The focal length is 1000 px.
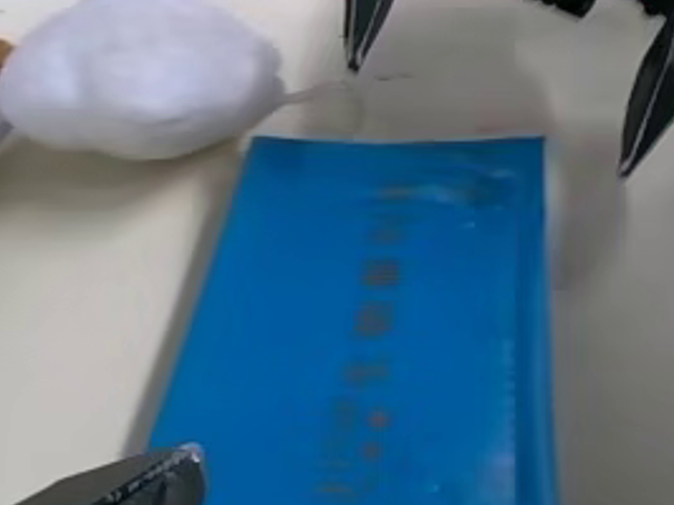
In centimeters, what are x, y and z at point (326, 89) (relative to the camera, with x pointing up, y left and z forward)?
(5.5, 0.2, 35.4)

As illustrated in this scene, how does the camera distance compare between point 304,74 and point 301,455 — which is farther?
point 304,74

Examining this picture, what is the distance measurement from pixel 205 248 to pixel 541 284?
0.322ft

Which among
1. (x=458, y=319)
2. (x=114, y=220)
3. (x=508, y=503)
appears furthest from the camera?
(x=114, y=220)

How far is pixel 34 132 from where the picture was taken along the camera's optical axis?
11.92 inches

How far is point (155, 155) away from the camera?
309 millimetres

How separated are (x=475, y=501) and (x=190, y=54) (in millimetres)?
178

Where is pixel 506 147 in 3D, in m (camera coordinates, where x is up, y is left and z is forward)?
(0.029, -0.048, 0.281)

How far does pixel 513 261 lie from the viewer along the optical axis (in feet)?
0.789

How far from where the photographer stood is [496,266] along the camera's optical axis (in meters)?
0.240

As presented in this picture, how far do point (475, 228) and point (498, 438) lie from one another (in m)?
0.072

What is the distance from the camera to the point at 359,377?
215 mm

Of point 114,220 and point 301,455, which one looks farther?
point 114,220

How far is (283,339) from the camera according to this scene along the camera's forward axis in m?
0.229

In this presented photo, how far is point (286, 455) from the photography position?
199 millimetres

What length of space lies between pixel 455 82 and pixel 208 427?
18.3 centimetres

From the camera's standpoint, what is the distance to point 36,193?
316mm

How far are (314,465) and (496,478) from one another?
0.036m

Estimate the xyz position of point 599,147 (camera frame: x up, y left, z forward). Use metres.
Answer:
(0.033, -0.083, 0.311)

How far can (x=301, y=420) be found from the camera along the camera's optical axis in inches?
8.14

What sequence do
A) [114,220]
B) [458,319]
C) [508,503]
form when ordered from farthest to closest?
[114,220], [458,319], [508,503]

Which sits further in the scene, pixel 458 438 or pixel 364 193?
pixel 364 193

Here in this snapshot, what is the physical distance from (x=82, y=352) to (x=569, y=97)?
7.14 inches
